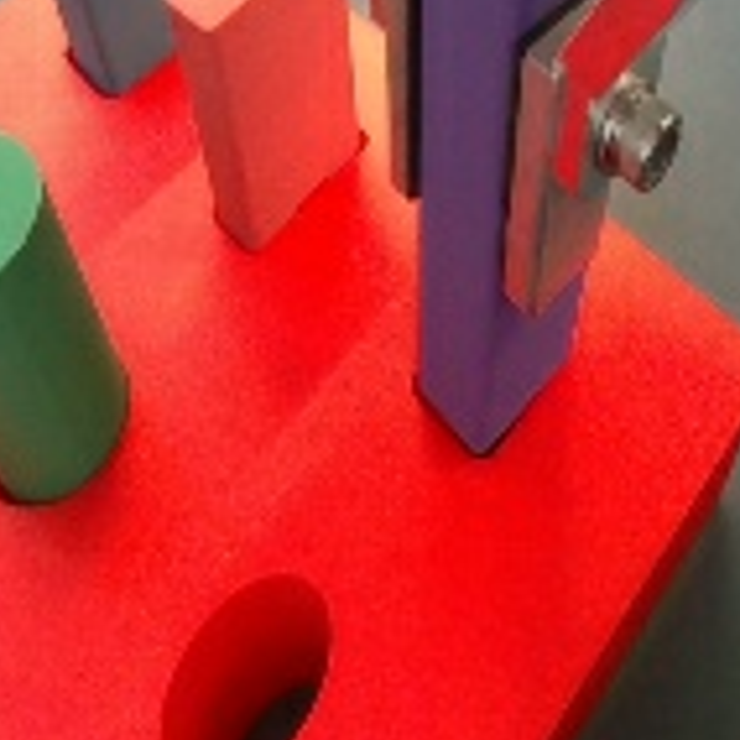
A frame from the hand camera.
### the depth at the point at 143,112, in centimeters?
23.4 centimeters

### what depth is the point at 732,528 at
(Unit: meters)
0.217 meters

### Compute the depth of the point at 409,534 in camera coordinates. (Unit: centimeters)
17.1 centimeters

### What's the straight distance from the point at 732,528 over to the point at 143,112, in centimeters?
18.6 centimeters

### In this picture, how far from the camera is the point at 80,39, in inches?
9.2 inches

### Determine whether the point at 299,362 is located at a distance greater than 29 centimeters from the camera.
nope

